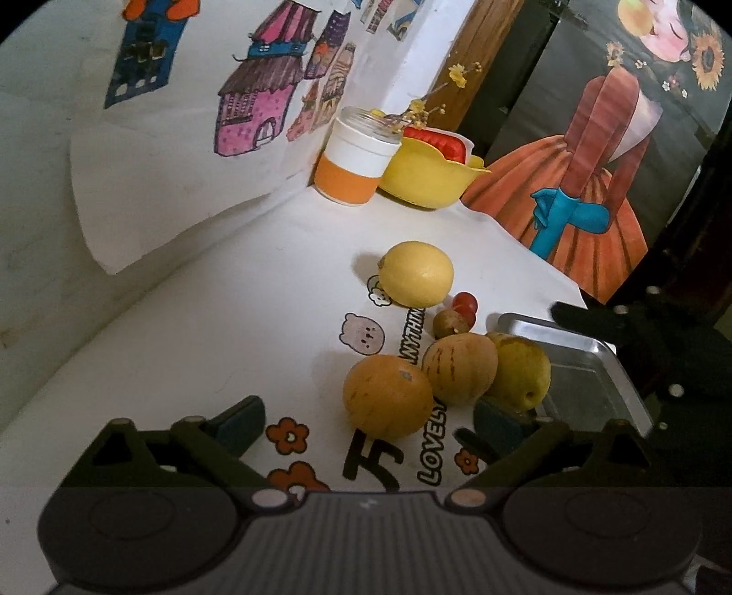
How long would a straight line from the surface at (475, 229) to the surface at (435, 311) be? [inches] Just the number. 11.9
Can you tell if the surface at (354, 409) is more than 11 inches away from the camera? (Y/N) N
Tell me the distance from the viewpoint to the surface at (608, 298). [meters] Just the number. 0.903
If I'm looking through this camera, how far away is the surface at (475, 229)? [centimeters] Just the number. 53.6
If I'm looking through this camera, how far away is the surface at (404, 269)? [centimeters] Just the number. 25.4
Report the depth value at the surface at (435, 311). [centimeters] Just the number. 30.0
